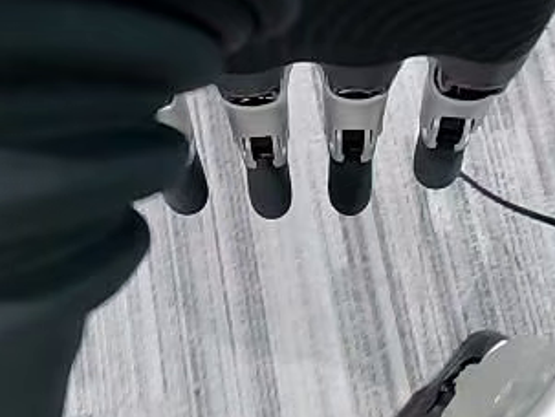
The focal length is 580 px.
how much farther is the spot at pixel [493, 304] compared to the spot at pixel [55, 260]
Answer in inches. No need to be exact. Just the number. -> 20
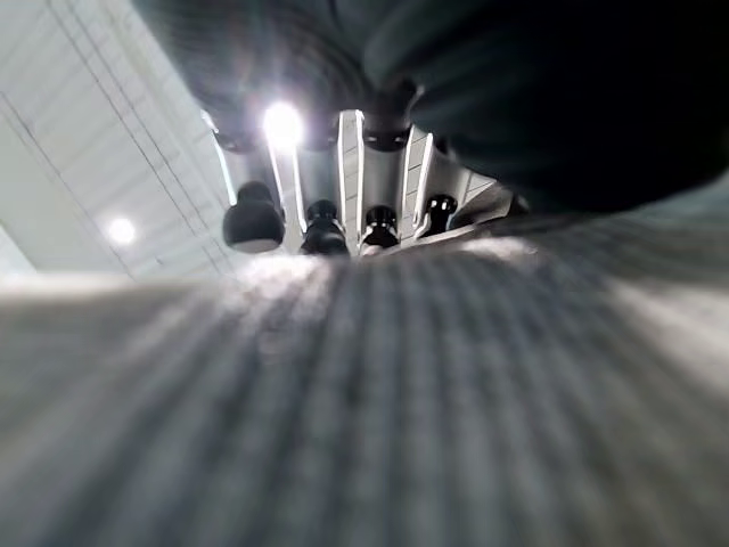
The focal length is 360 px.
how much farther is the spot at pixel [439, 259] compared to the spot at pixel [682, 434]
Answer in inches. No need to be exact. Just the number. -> 1
